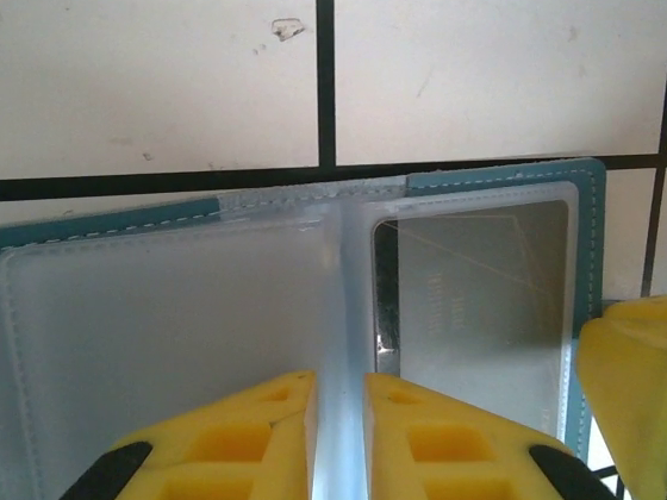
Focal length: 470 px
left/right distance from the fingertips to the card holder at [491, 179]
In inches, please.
Right 1.4 in

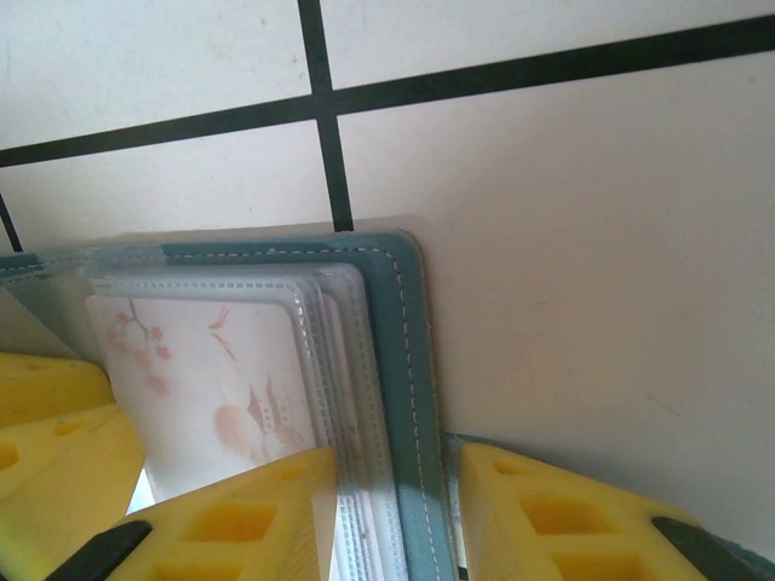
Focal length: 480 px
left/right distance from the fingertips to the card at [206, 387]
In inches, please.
Left 1.6 in

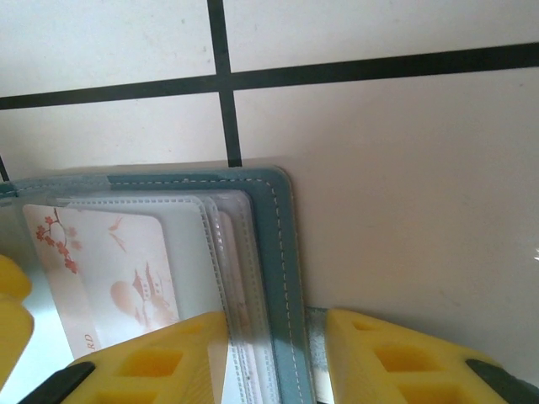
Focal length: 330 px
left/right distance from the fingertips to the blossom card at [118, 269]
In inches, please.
Left 2.0 in

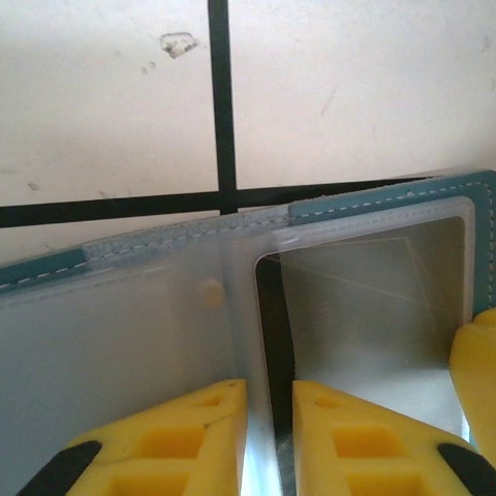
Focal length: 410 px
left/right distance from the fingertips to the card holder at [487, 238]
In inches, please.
Right 2.3 in

